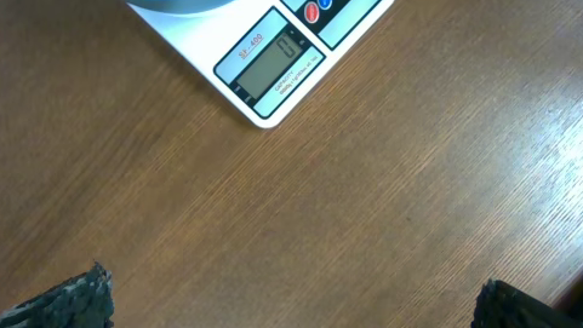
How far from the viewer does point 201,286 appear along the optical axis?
30.8 cm

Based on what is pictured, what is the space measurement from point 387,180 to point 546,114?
136mm

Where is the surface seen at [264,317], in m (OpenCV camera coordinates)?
(-0.020, 0.118, 0.304)

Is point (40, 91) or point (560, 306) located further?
point (40, 91)

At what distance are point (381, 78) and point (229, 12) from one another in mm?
127

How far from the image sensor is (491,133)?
30.3 centimetres

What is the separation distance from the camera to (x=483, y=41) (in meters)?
0.308

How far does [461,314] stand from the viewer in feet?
0.976

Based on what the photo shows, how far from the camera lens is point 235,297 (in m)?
0.306

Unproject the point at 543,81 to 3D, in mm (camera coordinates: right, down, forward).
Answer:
(199, -65, 304)

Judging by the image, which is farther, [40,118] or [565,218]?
[40,118]

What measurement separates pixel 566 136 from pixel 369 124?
0.155 metres

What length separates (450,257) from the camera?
0.300 metres

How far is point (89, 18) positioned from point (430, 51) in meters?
0.280

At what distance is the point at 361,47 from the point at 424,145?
0.092 metres

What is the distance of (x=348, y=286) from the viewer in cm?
30.2

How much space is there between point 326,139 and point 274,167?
0.152 feet

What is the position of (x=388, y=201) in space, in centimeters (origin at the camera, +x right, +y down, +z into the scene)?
(7.5, 2.9, 30.4)

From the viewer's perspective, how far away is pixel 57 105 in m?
0.321

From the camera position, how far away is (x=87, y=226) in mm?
314
